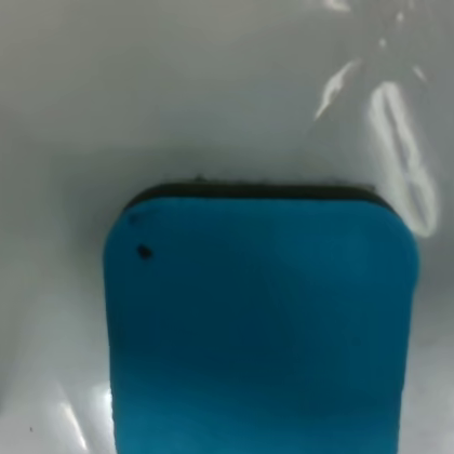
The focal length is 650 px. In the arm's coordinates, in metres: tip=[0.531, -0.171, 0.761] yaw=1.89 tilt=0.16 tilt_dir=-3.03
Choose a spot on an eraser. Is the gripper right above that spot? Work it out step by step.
Eraser: at (256, 358)
Spot straight below the gripper: (252, 430)
Offset right in the image: about 0.000 m
Offset up in the image: about 0.018 m
Image right, in the arm's axes = (cos(yaw), sin(yaw)) = (cos(1.89), sin(1.89)) = (-0.314, 0.949)
Image up, in the arm's axes = (-sin(yaw), cos(yaw)) = (-0.949, -0.314)
Move = offset right * image right + offset up * image up = 0.000 * (-0.314, 0.949) + 0.018 * (-0.949, -0.314) = (-0.017, -0.006) m
Target = tip + move = (0.531, -0.171) + (-0.017, -0.006) = (0.514, -0.177) m
Distance to move = sqrt((-0.017)^2 + (-0.006)^2) = 0.018 m
Lined up (within 0.02 m)? 0.018 < 0.02, so yes
